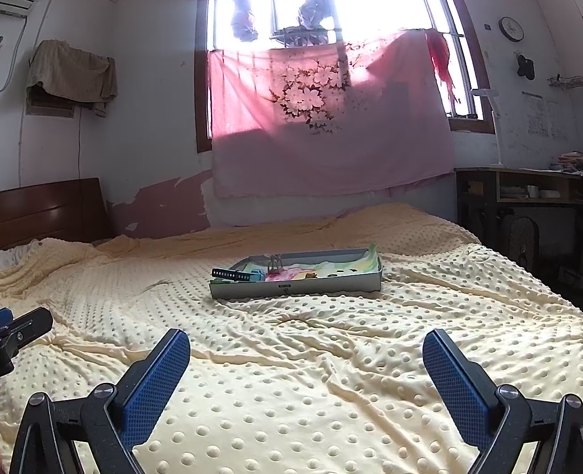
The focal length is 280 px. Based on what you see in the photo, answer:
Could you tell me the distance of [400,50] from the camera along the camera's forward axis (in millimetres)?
1240

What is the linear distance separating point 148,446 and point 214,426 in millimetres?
65

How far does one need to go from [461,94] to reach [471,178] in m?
0.613

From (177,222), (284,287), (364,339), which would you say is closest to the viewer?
(364,339)

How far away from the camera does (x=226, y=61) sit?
56.96 inches

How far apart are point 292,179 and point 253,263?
0.809m

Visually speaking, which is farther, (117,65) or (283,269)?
(117,65)

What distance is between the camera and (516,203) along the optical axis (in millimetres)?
939

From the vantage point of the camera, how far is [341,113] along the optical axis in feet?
4.503

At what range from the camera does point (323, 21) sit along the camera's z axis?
1.304m

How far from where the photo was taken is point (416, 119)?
4.204 feet

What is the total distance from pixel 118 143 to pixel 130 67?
0.592 m

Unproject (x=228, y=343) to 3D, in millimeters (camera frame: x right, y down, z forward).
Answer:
(-90, 150, 365)

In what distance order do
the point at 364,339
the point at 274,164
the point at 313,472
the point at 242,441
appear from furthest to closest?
the point at 274,164 → the point at 364,339 → the point at 242,441 → the point at 313,472

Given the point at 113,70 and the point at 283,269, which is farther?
the point at 113,70

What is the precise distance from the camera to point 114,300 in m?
0.585

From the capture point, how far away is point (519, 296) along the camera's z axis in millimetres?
355

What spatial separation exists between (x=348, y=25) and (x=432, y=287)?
160.1 cm

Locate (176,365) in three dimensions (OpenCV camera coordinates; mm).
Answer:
(-46, 50, 95)

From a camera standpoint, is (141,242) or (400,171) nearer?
(400,171)

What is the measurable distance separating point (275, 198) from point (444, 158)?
3.118 feet

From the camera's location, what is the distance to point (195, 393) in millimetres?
234

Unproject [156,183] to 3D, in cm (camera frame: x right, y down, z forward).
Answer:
(-88.9, -35.8, 165.8)
